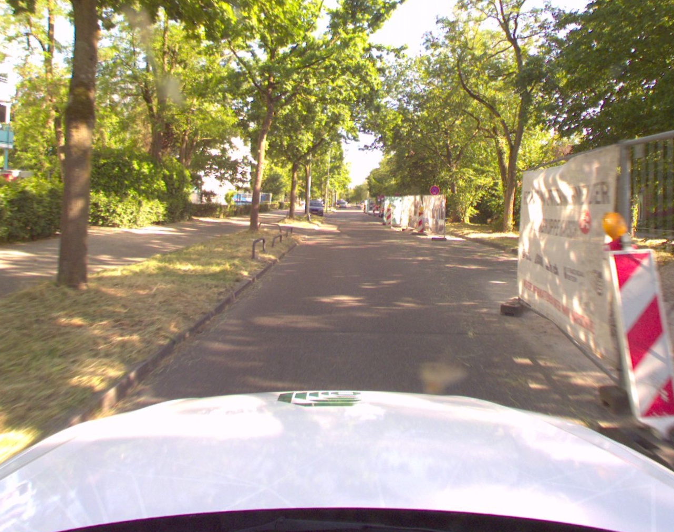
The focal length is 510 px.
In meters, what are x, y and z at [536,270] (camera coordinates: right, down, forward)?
(2.37, 0.03, 6.29)

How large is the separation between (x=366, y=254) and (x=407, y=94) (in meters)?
21.2

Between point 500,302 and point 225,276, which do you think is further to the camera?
point 225,276

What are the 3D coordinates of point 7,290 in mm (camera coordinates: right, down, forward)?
(-4751, 344, 7210)

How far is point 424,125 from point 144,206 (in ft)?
71.1

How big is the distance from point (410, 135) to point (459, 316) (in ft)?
105

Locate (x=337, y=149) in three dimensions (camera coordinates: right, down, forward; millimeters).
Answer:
(-25, -10341, 44785)

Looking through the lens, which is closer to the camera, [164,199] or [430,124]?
[164,199]

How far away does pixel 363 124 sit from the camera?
3544cm

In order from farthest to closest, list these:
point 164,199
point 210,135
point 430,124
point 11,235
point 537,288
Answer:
point 430,124 > point 210,135 > point 164,199 > point 11,235 > point 537,288

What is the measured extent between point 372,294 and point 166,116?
16856 mm

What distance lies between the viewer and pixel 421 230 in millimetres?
25656

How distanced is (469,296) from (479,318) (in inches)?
63.0

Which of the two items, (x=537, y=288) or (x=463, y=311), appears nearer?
(x=537, y=288)

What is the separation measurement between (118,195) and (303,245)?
10.6m

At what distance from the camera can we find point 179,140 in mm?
26358

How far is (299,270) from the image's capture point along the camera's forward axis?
37.3ft

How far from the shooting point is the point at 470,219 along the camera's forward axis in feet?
127

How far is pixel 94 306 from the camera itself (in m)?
5.73

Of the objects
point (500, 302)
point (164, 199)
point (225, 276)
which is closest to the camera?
point (500, 302)

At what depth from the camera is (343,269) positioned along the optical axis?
11665mm

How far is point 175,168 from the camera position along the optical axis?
978 inches

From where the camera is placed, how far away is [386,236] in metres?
22.9
